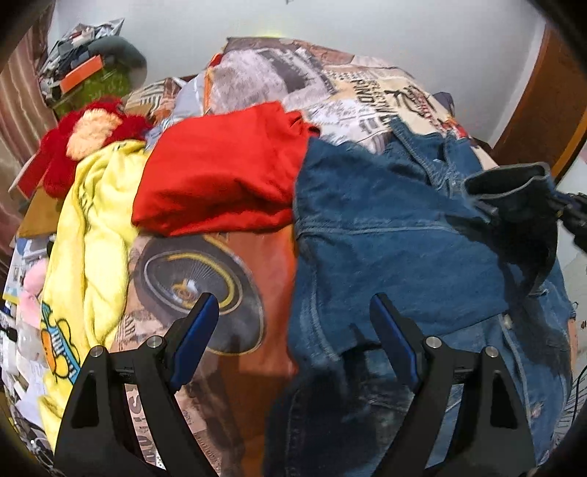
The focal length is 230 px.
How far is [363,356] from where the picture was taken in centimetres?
13.6

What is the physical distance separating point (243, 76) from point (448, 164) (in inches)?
17.32

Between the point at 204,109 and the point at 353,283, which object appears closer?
the point at 353,283

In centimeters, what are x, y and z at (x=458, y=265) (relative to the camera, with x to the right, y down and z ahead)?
(15.0, 2.6, 16.4)

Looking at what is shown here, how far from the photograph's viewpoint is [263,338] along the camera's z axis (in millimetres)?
185

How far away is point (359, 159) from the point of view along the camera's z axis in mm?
215

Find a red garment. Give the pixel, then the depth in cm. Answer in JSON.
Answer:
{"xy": [220, 176], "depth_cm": 21.0}

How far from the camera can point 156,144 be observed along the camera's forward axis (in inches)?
10.35

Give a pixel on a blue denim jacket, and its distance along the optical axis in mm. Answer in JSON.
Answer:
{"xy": [385, 250], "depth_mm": 179}

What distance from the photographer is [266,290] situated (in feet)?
0.70

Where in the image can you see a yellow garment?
[92, 220]

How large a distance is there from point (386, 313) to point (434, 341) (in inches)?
1.08

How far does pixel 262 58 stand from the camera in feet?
1.39

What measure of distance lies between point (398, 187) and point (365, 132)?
160mm

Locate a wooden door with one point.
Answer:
(543, 103)

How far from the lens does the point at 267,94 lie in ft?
1.40

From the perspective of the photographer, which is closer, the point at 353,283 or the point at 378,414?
the point at 378,414

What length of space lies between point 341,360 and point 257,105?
1.175ft

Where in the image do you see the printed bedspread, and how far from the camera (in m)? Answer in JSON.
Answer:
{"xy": [206, 272], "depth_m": 0.208}

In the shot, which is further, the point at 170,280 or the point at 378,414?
the point at 170,280

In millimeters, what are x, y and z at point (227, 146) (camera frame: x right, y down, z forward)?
(-86, -117, 267)

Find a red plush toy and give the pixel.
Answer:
(84, 136)

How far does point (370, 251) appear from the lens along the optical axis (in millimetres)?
180
